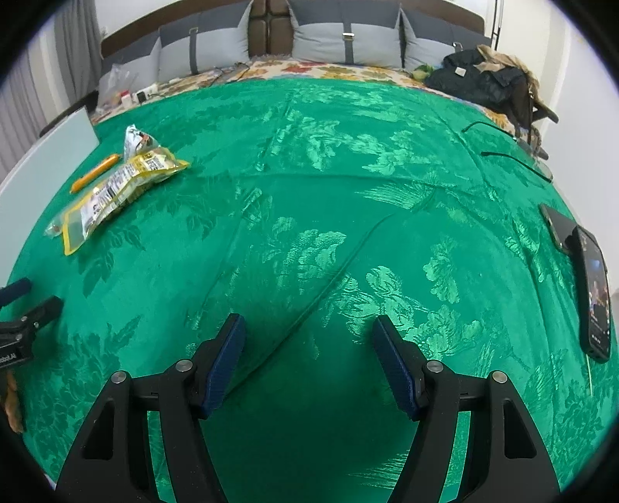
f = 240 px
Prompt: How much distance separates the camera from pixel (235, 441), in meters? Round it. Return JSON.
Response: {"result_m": 0.09}

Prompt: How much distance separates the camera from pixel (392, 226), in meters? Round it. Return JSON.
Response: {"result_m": 0.16}

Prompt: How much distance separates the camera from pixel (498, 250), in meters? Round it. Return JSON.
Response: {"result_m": 0.15}

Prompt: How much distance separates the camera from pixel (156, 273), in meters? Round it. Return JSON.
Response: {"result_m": 0.14}

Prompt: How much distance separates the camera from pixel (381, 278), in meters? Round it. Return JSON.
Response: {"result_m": 0.14}

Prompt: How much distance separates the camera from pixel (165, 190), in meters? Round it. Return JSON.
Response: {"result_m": 0.20}

